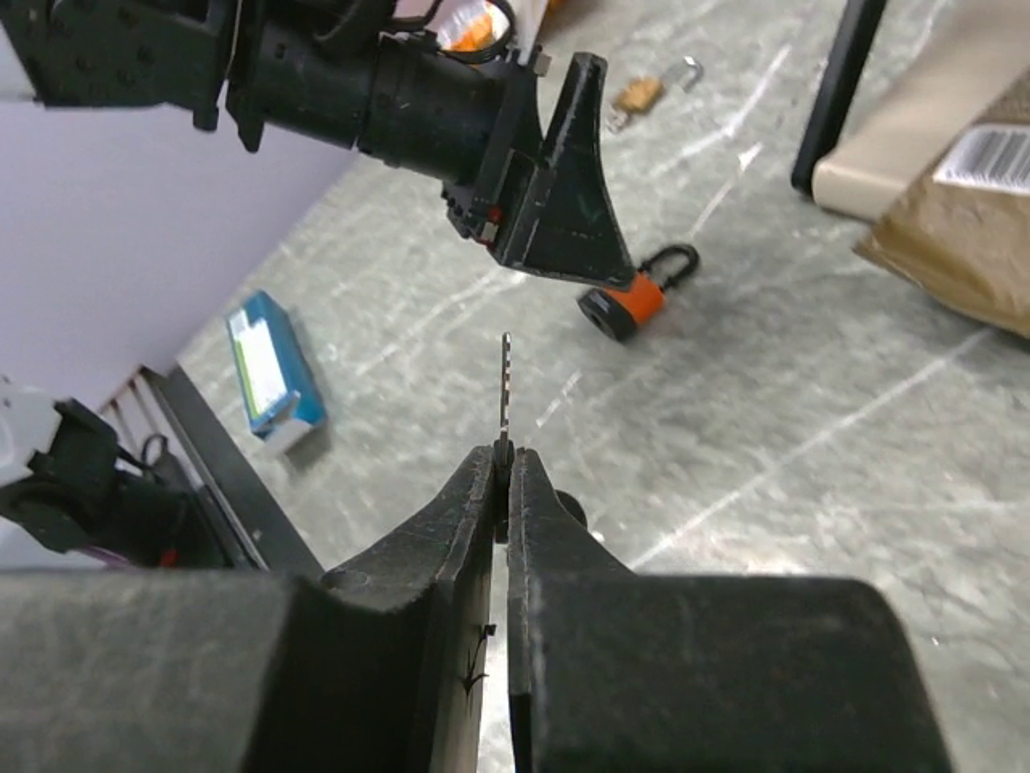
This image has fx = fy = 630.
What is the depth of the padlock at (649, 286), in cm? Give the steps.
True size ≈ 8.6 cm
Edges: (594, 324), (699, 254)
Apparent size = sqrt((699 - 594)^2 + (324 - 254)^2) = 126 px
Distance = focal length * true size / apparent size = 630 * 8.6 / 126 = 43.0 cm
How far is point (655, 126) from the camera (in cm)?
52.8
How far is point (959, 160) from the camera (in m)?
0.299
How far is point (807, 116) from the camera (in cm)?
44.9
